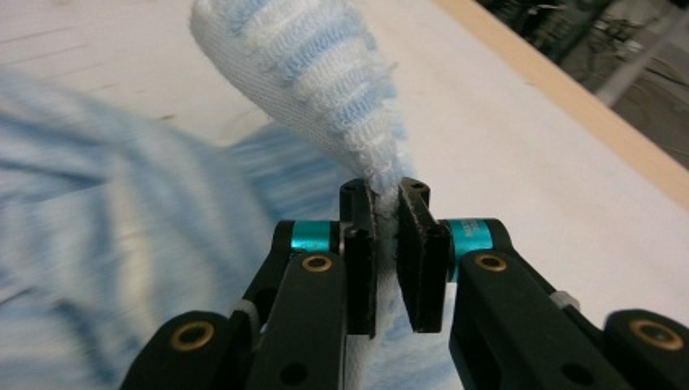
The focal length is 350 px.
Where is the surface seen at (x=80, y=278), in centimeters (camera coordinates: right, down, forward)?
(-11.4, 3.6, 15.1)

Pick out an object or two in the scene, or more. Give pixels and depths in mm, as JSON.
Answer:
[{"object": "pinched cloth", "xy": [325, 83], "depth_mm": 90}]

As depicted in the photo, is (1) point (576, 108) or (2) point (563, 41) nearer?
(1) point (576, 108)

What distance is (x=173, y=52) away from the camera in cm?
22.8

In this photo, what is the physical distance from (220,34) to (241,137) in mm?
114

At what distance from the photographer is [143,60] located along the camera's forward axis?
220mm

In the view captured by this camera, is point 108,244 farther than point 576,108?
No

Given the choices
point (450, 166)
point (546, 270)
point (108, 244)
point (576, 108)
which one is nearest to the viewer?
point (108, 244)

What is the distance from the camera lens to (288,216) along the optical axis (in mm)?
183

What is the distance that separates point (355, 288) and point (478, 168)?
17.0 centimetres

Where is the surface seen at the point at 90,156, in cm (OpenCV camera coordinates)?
(-13.1, -1.9, 18.1)

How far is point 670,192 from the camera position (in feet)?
0.803

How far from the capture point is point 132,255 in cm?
15.9

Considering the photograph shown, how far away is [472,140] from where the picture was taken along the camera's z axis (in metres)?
0.233

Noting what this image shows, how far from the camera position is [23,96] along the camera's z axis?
7.57 inches

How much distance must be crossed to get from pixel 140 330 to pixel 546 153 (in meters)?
0.256

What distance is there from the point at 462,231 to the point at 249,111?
168mm

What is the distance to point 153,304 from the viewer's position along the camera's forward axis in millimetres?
151
